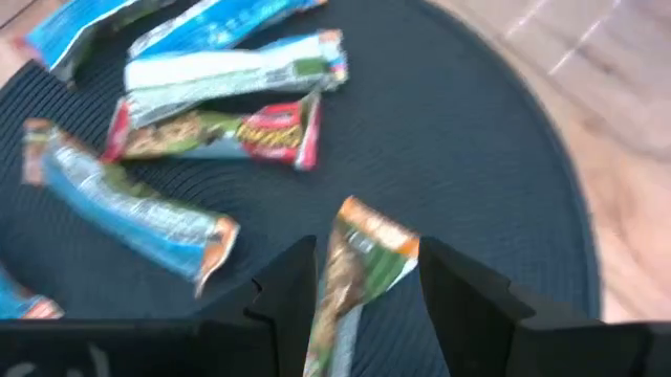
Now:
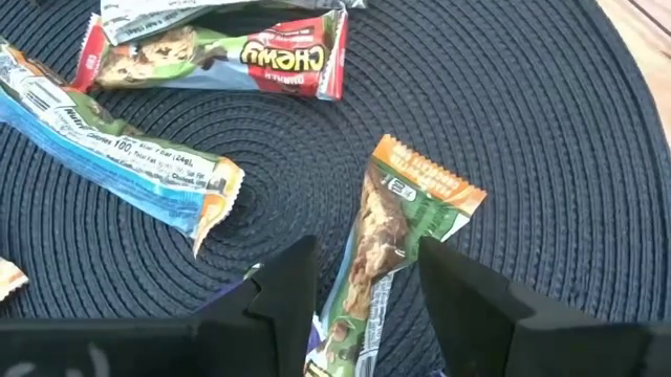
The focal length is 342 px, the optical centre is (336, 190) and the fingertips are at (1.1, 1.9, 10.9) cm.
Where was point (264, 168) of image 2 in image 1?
[255, 221]
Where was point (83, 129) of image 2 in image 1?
[112, 193]
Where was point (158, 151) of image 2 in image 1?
[172, 210]
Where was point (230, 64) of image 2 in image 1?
[227, 141]
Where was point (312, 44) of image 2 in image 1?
[292, 124]
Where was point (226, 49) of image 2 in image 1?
[224, 130]
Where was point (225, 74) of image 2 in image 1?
[223, 149]
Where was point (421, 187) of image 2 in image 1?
[377, 240]
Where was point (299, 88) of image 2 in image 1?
[280, 160]
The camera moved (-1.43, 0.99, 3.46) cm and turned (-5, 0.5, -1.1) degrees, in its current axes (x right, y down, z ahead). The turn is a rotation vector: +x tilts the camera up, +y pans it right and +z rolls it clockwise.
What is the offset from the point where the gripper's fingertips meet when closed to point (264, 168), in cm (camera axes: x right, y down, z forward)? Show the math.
In image 1: (255, 221)
Lens distortion: small
With the camera's turn undone = (255, 221) rotated by (5, -0.5, 1.1) degrees = (252, 190)
Disparity in y = 190 - 168 = 22 px
Pixels from centre = 190 - 190 = 0 px
Depth = (focal length * move down - pixels from centre * move ahead) / disparity = (342 * 0.99 - 0 * 3.46) / 22 = (338.58 - 0) / 22 = 338.58 / 22 = 15.4 cm
Right of the camera = (x - centre x) * depth / focal length = (264 - 336) * 15.4 / 342 = -3.2 cm
Down from the camera = (y - centre y) * depth / focal length = (168 - 190) * 15.4 / 342 = -1.0 cm
From the fingertips = (right, down, depth) - fingertips = (-3.2, -1.0, 15.4) - (1.1, 1.9, 10.9) = (-4.3, -2.9, 4.5) cm
Between the fingers? no
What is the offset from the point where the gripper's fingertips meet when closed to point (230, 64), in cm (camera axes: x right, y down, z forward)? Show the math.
In image 1: (227, 141)
Lens distortion: small
With the camera's turn undone = (227, 141) rotated by (5, -0.5, 1.1) degrees = (223, 108)
Disparity in y = 108 - 64 = 44 px
Pixels from centre = 108 - 190 = -82 px
Depth = (focal length * move down - pixels from centre * move ahead) / disparity = (342 * 0.99 - (-82) * 3.46) / 44 = (338.58 - (-283.72)) / 44 = 622.3 / 44 = 14.1 cm
Right of the camera = (x - centre x) * depth / focal length = (230 - 336) * 14.1 / 342 = -4.4 cm
Down from the camera = (y - centre y) * depth / focal length = (64 - 190) * 14.1 / 342 = -5.2 cm
From the fingertips = (right, down, depth) - fingertips = (-4.4, -5.2, 14.1) - (1.1, 1.9, 10.9) = (-5.5, -7.1, 3.2) cm
Between the fingers? no
